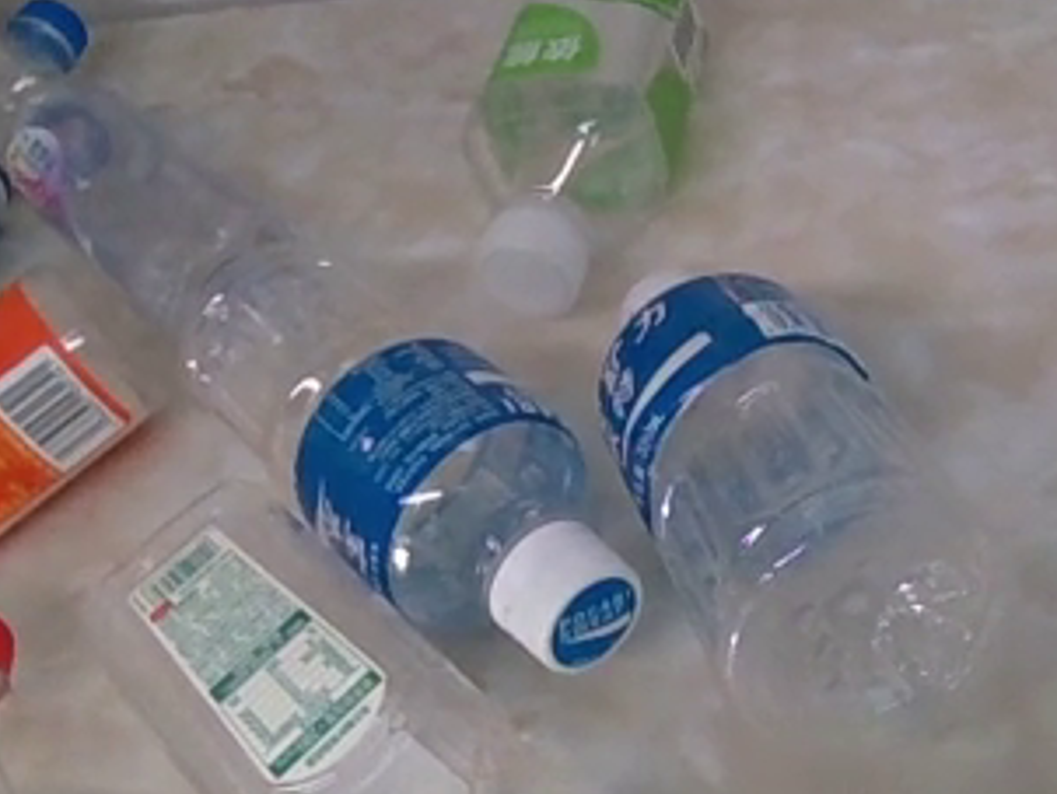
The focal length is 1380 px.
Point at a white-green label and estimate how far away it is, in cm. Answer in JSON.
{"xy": [295, 690], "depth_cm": 29.4}
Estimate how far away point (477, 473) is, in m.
0.326
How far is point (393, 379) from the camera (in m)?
0.342
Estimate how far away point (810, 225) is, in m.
0.433
